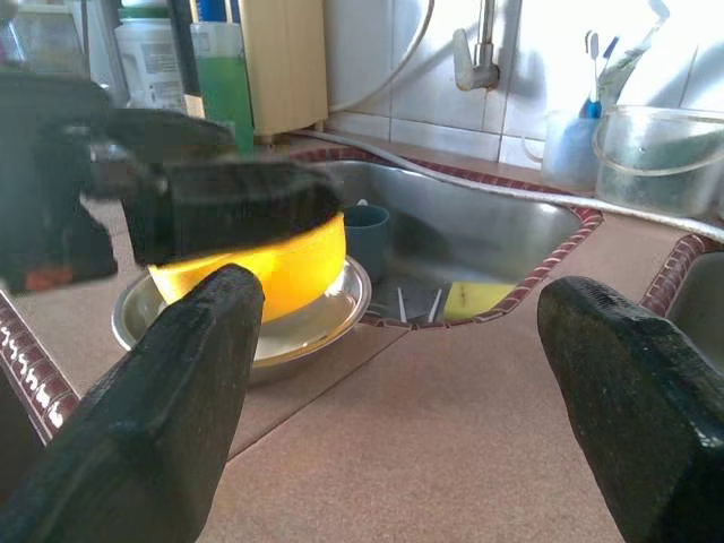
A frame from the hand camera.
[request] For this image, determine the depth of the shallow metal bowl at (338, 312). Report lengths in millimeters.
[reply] Estimated at 256 millimeters.
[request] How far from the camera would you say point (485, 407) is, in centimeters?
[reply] I'd say 22 centimeters.
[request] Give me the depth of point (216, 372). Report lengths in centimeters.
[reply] Roughly 7 centimeters.
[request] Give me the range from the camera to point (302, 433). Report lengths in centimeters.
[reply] It's 21 centimeters away.
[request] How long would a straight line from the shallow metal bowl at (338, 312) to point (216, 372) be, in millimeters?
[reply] About 186 millimeters apart.
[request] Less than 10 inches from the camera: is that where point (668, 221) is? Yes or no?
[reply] No
